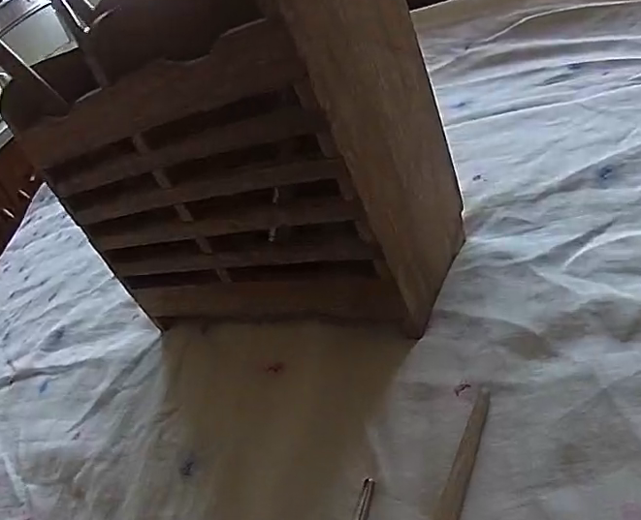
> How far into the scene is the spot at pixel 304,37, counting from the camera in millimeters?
Around 147 mm.
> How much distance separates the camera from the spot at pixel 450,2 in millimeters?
I'd say 420 mm.
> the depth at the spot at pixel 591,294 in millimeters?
Roughly 179 mm.
